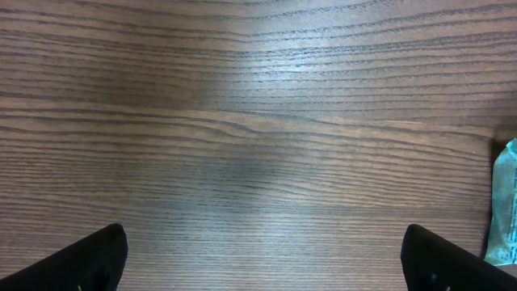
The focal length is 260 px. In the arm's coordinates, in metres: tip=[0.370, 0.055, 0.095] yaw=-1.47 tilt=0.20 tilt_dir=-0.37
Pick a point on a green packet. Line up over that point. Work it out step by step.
Green packet: pixel (502, 251)
Going straight down, the gripper lands at: (245, 152)
Error right in the image ~ 0.244 m
Error up in the image ~ -0.104 m
Image right, in the arm's axes = (cos(yaw), sin(yaw)) = (cos(-1.47), sin(-1.47)) = (0.101, -0.995)
Image up, in the arm's axes = (-sin(yaw), cos(yaw)) = (0.995, 0.101)
Move = error right * image right + error up * image up = 0.244 * (0.101, -0.995) + (-0.104) * (0.995, 0.101) = (-0.079, -0.253) m
New position = tip + move = (0.370, 0.055) + (-0.079, -0.253) = (0.291, -0.198) m
Distance to move = sqrt((-0.079)**2 + (-0.253)**2) = 0.265 m
Lined up to begin with (within 0.02 m)? 0.265 >= 0.02, so no
